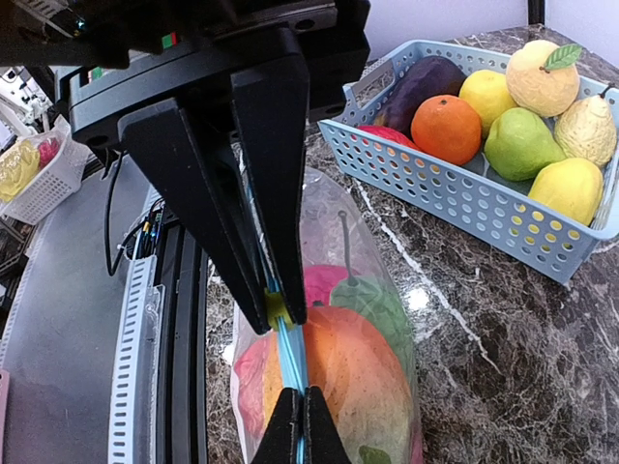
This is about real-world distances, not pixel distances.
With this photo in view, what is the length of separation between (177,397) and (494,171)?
15.24 inches

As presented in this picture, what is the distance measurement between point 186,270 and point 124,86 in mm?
316

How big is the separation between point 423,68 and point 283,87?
0.34m

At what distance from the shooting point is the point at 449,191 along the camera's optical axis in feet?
0.82

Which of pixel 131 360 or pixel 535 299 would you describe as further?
pixel 131 360

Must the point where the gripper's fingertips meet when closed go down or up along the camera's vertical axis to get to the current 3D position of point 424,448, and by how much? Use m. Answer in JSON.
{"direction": "down", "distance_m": 0.098}

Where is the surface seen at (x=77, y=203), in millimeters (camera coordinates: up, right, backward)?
(63, -482, -606)

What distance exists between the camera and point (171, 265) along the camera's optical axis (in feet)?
1.26

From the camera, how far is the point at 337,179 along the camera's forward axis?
1.232 feet

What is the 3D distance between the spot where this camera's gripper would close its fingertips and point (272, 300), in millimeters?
34

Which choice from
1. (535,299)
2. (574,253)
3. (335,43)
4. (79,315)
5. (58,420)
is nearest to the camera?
(335,43)

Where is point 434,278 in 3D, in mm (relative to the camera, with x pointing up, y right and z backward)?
(-39, 114, -264)

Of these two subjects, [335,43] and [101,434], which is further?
[101,434]

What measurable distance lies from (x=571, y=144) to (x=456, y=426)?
27.1cm

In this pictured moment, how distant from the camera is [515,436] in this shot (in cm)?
16.6

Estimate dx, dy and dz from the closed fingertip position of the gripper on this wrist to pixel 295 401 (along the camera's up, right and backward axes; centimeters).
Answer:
(0.5, -0.2, 1.0)

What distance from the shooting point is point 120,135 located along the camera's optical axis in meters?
0.08

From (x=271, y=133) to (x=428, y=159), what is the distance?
190 millimetres

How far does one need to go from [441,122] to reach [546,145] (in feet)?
0.34

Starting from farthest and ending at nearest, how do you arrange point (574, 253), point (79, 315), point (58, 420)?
point (79, 315) > point (58, 420) > point (574, 253)

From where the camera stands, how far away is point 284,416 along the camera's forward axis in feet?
0.24

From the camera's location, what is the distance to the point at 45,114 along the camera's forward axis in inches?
33.42

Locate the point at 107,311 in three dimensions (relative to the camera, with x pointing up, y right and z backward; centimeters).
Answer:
(-10.2, -24.9, -37.2)

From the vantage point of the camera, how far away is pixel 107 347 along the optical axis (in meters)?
0.34

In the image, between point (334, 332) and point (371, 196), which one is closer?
point (334, 332)

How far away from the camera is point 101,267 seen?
0.43 metres

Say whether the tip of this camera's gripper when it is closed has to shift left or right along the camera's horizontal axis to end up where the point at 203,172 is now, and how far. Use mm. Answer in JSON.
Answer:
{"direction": "left", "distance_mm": 25}
